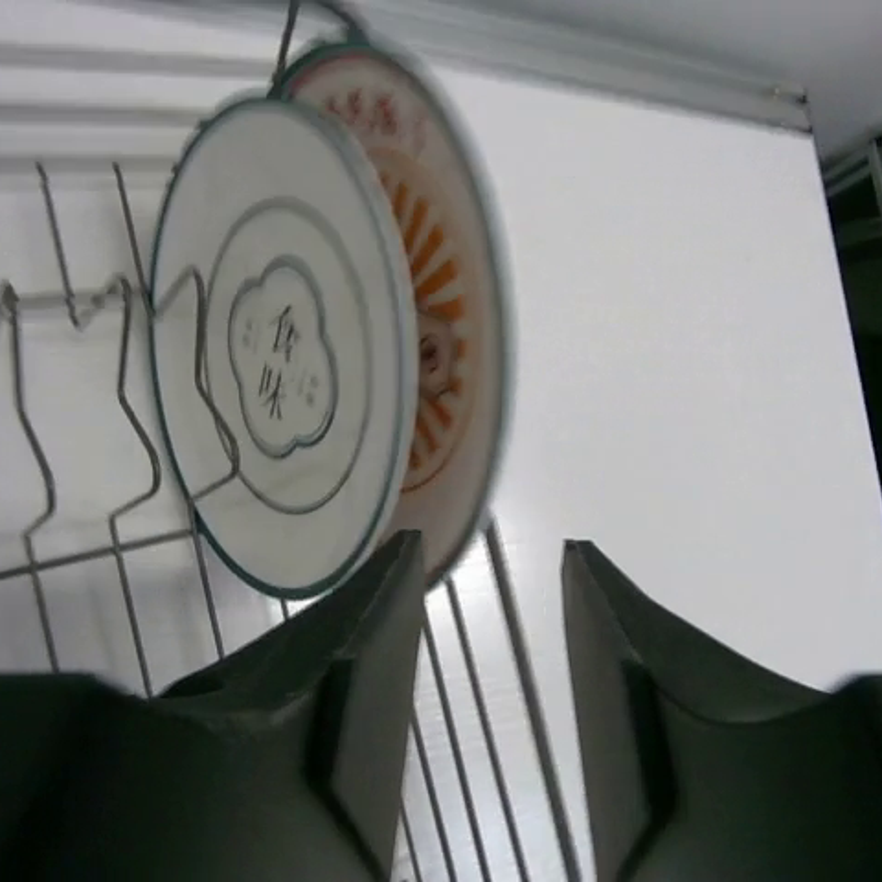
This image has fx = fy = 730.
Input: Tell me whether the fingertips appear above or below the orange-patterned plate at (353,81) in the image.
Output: below
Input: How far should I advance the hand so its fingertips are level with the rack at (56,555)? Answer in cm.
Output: approximately 8.5 cm
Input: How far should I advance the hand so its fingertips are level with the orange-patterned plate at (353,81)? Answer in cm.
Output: approximately 17.0 cm
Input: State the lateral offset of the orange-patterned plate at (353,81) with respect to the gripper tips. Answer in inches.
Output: left by 1.8 in
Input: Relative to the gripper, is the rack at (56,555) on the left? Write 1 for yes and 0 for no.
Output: 1
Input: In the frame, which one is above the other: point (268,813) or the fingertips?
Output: the fingertips
